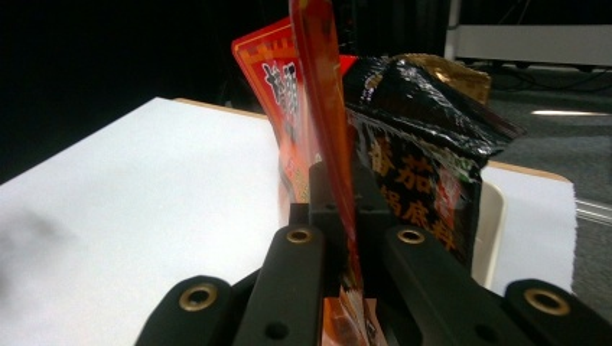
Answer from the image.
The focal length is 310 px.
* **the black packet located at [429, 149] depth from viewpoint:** 14.6 cm
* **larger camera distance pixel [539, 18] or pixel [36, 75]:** pixel [539, 18]
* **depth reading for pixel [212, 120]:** 61.1 cm
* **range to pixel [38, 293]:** 35.7 cm
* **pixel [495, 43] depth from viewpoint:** 139.6 cm
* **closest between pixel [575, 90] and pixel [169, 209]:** pixel [169, 209]
